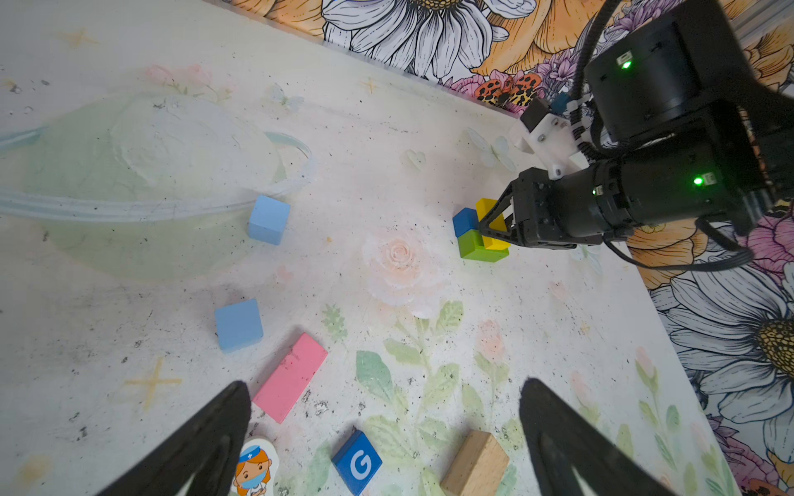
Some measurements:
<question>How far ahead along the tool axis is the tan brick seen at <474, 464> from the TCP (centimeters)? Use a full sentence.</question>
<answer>Depth-wise, along the approach, the tan brick seen at <474, 464> lies in front of the fingers by 7.7 cm.</answer>
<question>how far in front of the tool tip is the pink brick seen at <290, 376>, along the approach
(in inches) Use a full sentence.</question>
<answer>To be level with the pink brick seen at <290, 376>, the gripper must still advance 3.8 in.</answer>
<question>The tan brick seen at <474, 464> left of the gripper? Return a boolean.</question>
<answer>False</answer>
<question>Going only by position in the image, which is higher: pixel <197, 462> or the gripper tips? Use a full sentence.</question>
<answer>The gripper tips are higher in the image.</answer>
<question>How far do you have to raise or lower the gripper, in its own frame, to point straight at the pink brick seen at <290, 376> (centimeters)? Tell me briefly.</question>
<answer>Move the gripper 11.0 cm down.</answer>
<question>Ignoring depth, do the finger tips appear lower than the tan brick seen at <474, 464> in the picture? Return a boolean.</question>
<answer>False.</answer>
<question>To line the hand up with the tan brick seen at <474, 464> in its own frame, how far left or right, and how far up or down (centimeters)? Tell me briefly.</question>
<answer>It's 8.1 cm right and 19.6 cm down.</answer>
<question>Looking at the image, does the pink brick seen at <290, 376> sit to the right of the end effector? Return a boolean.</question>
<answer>False</answer>
